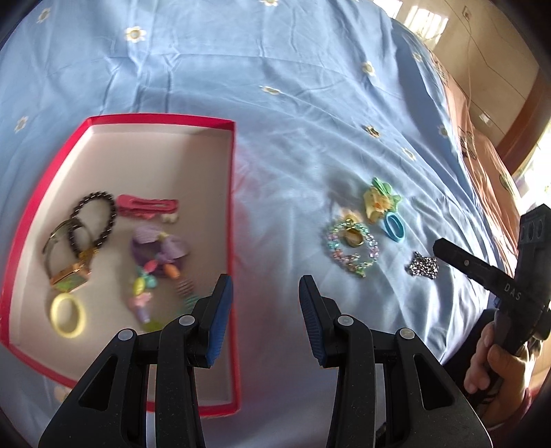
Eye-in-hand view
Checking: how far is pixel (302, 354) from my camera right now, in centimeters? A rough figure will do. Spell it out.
fourteen centimetres
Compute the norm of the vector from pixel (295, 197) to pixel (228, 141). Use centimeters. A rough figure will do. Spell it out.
eleven centimetres
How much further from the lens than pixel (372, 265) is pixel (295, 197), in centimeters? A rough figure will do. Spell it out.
three centimetres
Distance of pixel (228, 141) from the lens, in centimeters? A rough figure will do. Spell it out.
twenty-five centimetres
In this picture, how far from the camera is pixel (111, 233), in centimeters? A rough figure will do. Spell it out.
fifteen centimetres
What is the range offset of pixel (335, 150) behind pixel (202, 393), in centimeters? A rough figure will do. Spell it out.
eighteen centimetres
